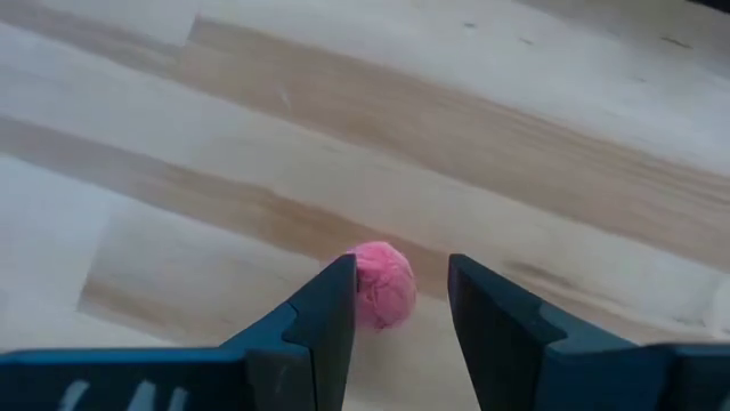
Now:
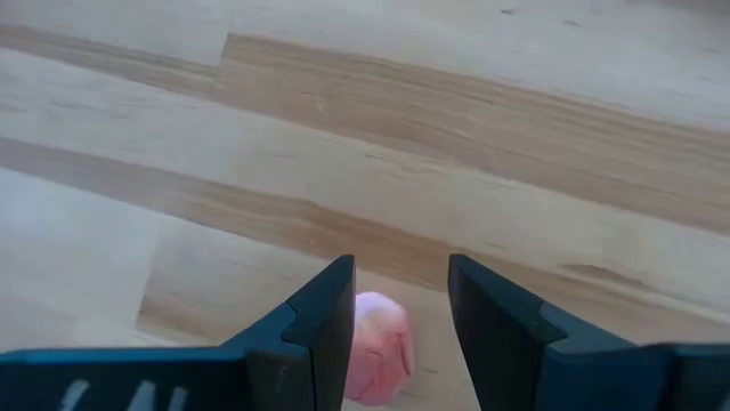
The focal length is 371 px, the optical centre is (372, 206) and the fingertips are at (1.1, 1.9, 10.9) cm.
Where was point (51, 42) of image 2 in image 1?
out of view
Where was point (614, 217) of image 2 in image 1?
[550, 222]
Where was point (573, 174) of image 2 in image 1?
[516, 180]
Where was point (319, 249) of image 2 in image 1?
[274, 236]
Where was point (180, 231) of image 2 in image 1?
[131, 211]
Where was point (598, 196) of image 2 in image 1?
[537, 202]
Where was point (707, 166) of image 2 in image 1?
[632, 181]
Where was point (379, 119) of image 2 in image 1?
[342, 114]
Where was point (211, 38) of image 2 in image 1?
[177, 17]
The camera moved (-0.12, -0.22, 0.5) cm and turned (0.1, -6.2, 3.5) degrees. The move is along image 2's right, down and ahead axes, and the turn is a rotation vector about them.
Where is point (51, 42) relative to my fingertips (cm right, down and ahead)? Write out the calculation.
Same point in image 1: out of view, so can't triangulate
Depth ~ 13.9 cm
Right of the camera ~ -12.2 cm
Down from the camera ~ -6.2 cm
From the fingertips = (right, down, depth) - fingertips = (-12.2, -6.2, 13.9) - (1.1, 1.9, 10.9) = (-13.3, -8.1, 3.0) cm
Between the fingers? no
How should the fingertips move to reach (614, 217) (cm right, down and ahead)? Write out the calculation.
Same point in image 1: (550, 222)
Lens distortion: small, but the parallax is too slight for a reliable depth
Depth ~ 12.8 cm
Right of the camera = (x - centre x) * depth / focal length = (614 - 372) * 12.8 / 371 = 8.3 cm
Down from the camera = (y - centre y) * depth / focal length = (217 - 206) * 12.8 / 371 = 0.4 cm
From the fingertips = (right, down, depth) - fingertips = (8.3, 0.4, 12.8) - (1.1, 1.9, 10.9) = (7.2, -1.5, 1.9) cm
Between the fingers? no
